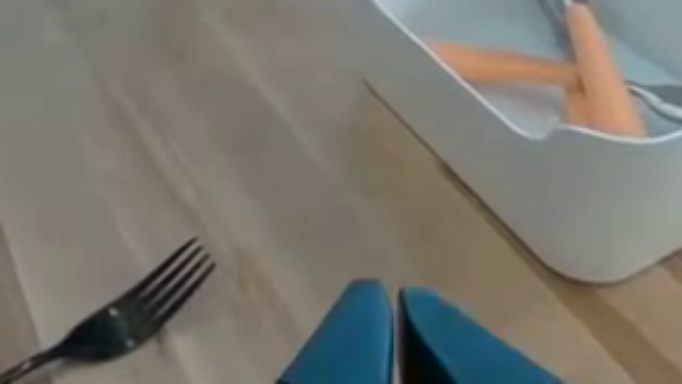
Query: From where this photo was taken, how far away is the point at (199, 365)?
Result: 0.296 meters
Query: The point at (387, 355) is it farther from camera than the point at (327, 76)?
Result: No
Query: Give the depth of the point at (332, 99) relative to the camera.
Result: 0.400 meters
Query: Looking from the camera, how much further away is the point at (174, 21) than the point at (625, 18)?
Result: 0.060 meters
Query: Give me the depth of the point at (635, 61).
Result: 0.393 meters
